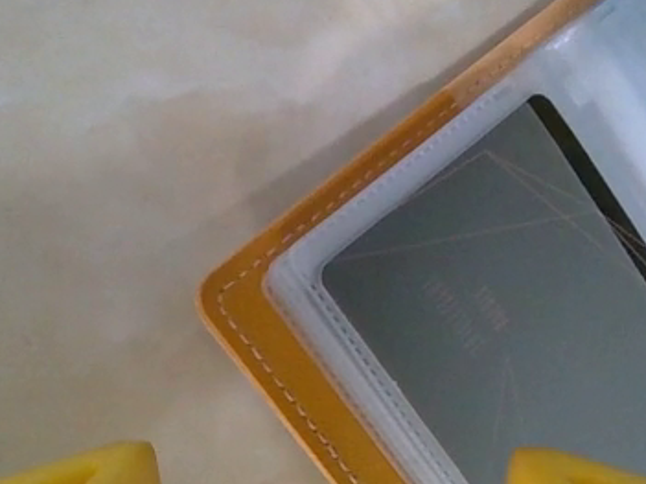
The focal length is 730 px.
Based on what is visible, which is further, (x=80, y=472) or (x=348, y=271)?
(x=348, y=271)

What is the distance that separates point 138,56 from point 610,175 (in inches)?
3.39

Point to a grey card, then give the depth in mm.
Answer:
[542,304], 127 mm

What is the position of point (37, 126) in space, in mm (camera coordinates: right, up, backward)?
(-46, 19, -116)

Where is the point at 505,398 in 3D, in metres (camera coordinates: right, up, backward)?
(0.031, -0.027, -0.125)

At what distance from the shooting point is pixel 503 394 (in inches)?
4.91

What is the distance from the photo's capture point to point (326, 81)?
12.8cm

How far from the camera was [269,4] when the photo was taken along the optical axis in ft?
0.41

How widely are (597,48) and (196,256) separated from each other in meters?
0.08

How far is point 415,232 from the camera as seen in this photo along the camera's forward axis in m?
0.12

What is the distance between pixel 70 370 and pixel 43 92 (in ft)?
0.15

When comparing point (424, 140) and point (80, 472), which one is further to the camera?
point (424, 140)

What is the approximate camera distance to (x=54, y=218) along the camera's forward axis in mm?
116

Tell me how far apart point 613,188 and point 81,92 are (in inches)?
3.72

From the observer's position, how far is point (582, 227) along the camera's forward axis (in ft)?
0.42

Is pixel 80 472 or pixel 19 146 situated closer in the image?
pixel 80 472

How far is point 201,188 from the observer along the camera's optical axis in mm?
122

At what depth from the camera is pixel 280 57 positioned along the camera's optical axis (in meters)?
0.13
